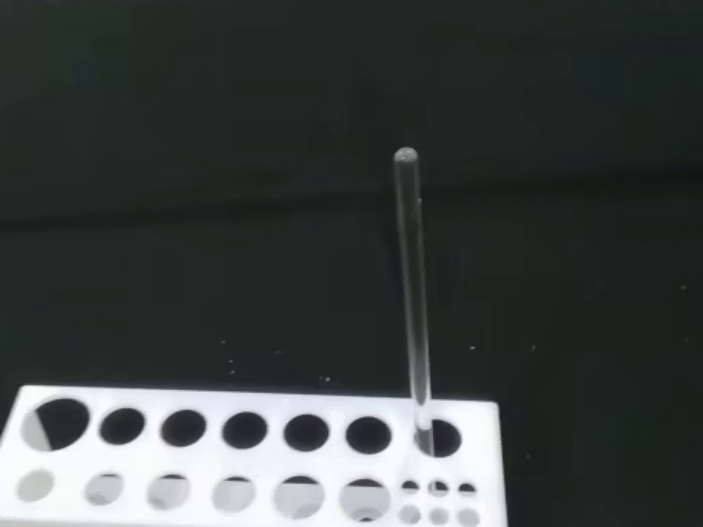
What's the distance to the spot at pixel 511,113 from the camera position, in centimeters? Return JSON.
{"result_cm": 74.3}
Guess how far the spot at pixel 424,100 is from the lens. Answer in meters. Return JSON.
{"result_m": 0.755}
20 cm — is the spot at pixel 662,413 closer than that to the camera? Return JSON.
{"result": false}
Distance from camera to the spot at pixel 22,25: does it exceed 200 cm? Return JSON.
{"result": false}
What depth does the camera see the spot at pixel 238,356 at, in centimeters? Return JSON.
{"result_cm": 57.8}
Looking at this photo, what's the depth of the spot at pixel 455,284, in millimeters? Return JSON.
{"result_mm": 618}
